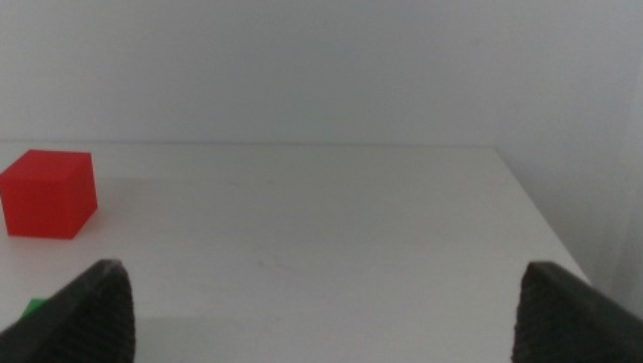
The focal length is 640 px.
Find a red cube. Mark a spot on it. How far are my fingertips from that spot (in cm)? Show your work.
Where the fingertips would meet: pixel (330, 303), depth ≈ 11.9 cm
Red cube: pixel (47, 194), depth ≈ 49.0 cm
Forward = object depth - fingertip depth = 49.0 - 11.9 = 37.1 cm
Right of the fingertips ≈ -19.6 cm
Down from the fingertips ≈ 1.5 cm
Distance = √(forward² + right² + down²) = √(37.1² + (-19.6)² + 1.5²) = 42.0 cm
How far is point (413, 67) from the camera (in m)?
0.648
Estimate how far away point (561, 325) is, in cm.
10.1
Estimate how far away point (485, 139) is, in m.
0.682
